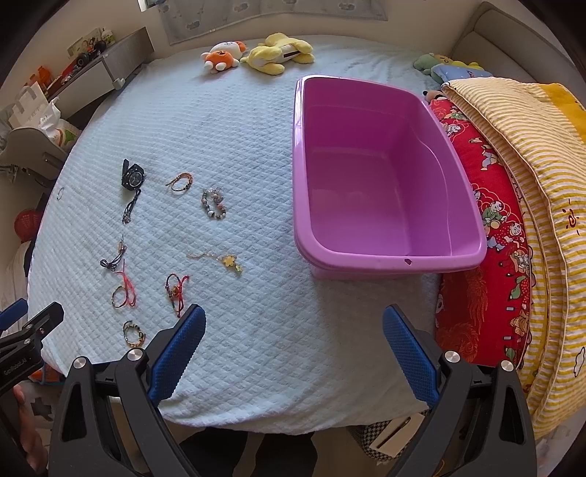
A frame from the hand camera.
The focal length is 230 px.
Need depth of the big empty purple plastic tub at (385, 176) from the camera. Around 461 mm.
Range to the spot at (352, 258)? Its depth is about 206 mm.
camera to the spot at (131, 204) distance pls Looks like 434 mm.
